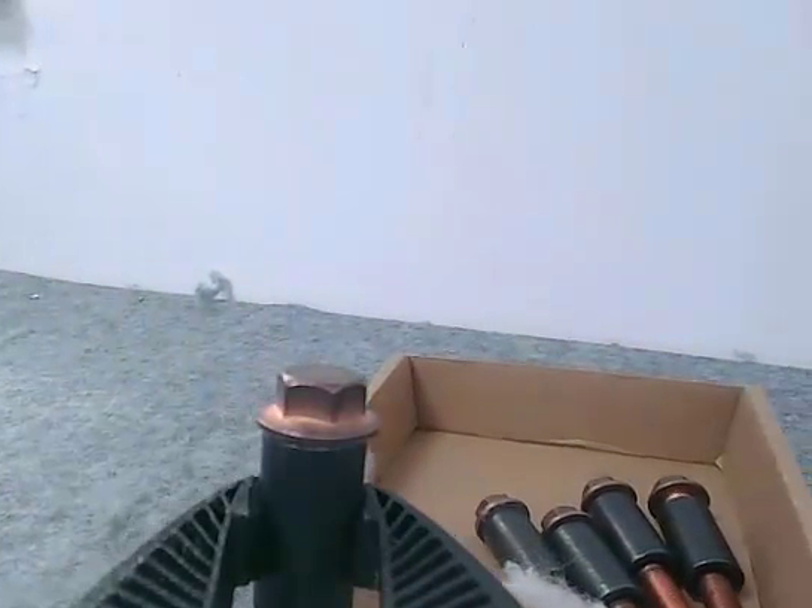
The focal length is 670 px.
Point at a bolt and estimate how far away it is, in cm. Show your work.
Pixel: (714, 577)
Edges: (684, 580), (735, 557)
Apparent span = sqrt((735 - 684)**2 + (580 - 557)**2) = 56 px
Real span ~ 1.8 cm
Distance = focal length * real span / apparent span = 670 * 1.8 / 56 = 21.5 cm
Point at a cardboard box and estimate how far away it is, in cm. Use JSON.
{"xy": [473, 431], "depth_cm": 32.6}
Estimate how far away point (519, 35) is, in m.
0.382
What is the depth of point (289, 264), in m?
0.511
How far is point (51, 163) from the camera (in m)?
0.582
